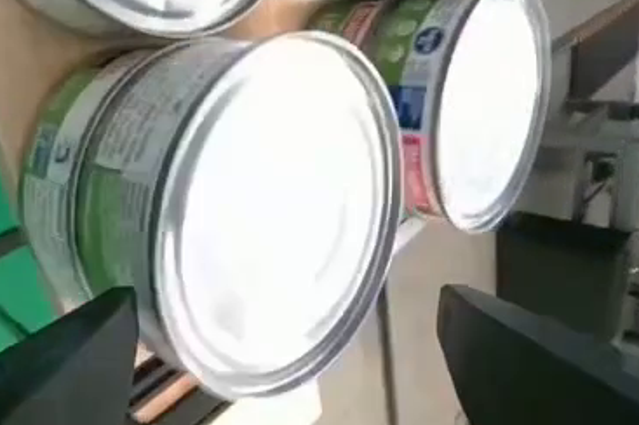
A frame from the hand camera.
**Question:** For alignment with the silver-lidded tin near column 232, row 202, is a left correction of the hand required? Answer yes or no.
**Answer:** yes

